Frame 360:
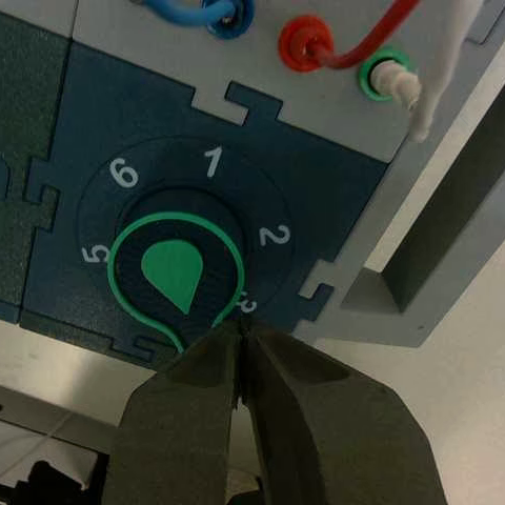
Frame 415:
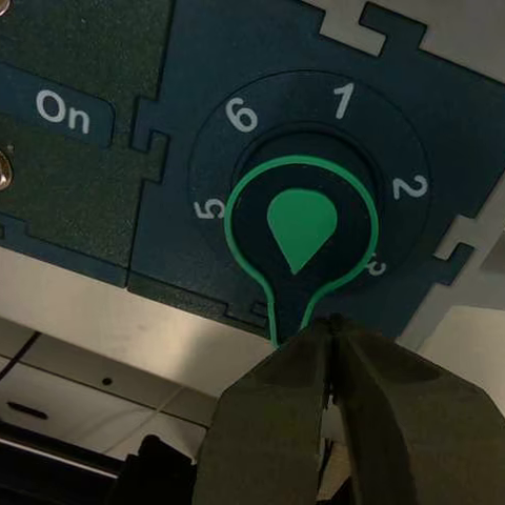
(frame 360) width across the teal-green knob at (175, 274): 40mm
